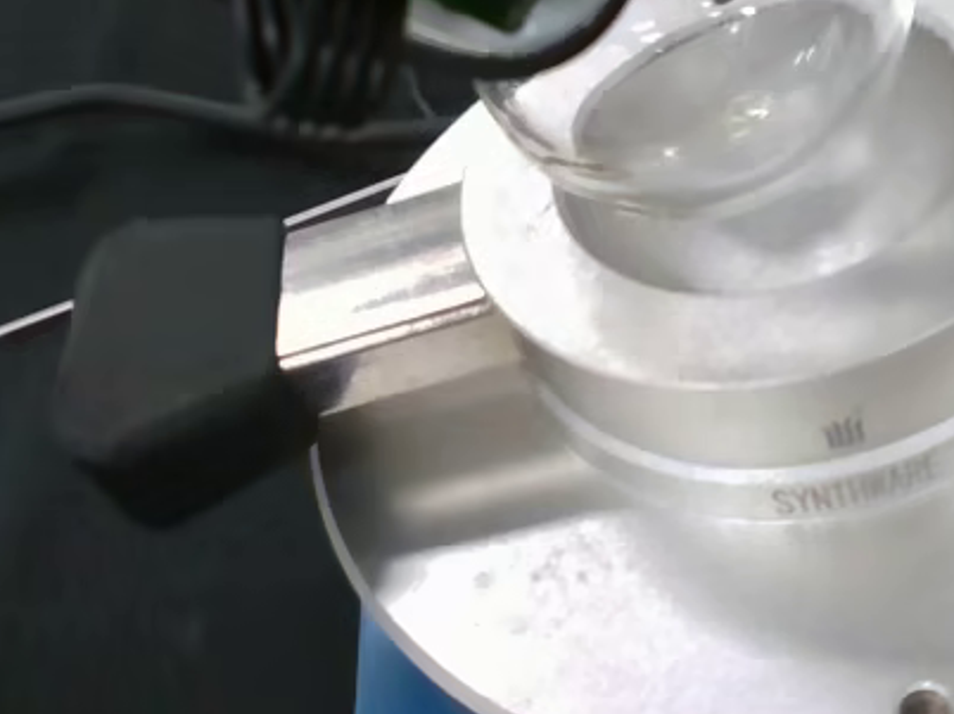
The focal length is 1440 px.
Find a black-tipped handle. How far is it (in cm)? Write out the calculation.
Position in the image: (176, 409)
Endpoints: (58, 389), (276, 354)
Size in the image = √((276 − 58)² + (389 − 354)²) = 221 px
Actual size ≈ 2.8 cm
Distance = focal length × actual size / size in the image = 1440 × 2.8 / 221 = 18.2 cm
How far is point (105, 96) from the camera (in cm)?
43.5
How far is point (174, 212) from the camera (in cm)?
39.7
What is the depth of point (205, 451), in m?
0.183
